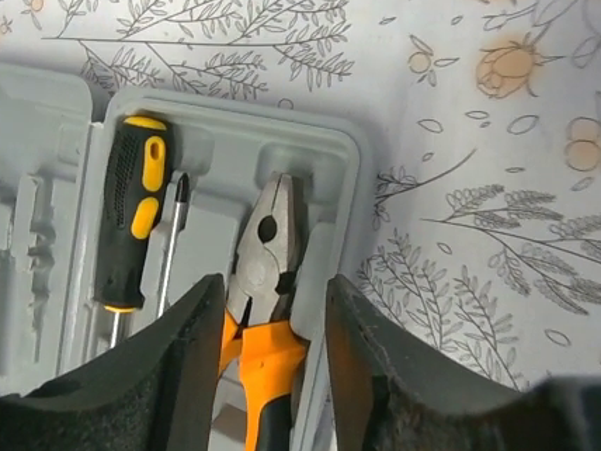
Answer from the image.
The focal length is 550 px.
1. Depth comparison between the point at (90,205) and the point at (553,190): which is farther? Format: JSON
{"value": "point at (90,205)"}
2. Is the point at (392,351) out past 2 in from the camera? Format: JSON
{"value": true}
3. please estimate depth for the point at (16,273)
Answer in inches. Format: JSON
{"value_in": 10.8}
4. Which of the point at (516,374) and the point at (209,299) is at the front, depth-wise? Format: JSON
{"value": "point at (209,299)"}
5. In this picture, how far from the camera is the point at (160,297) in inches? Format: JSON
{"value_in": 9.1}
